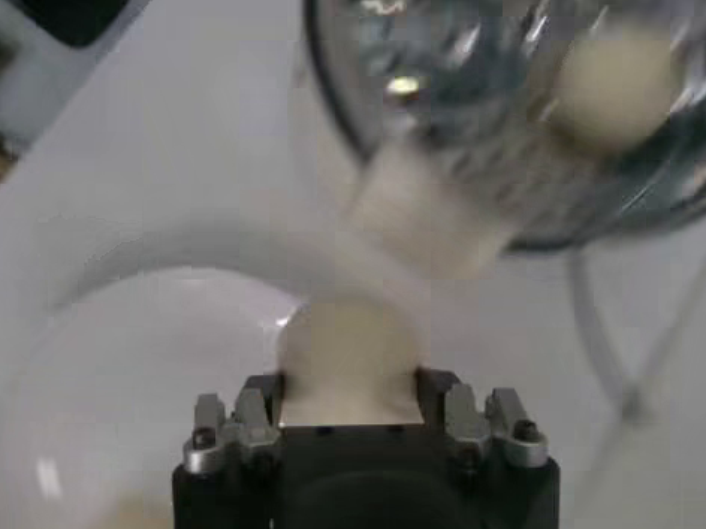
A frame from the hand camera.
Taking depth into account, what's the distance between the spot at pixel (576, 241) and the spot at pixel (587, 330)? 26.8 cm
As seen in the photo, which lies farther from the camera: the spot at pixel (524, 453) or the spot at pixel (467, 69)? The spot at pixel (467, 69)
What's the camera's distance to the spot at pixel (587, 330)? 50.5 cm
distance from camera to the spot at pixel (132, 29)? 41.9 cm
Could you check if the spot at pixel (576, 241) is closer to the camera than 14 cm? No
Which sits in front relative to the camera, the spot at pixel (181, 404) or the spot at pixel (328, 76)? The spot at pixel (328, 76)
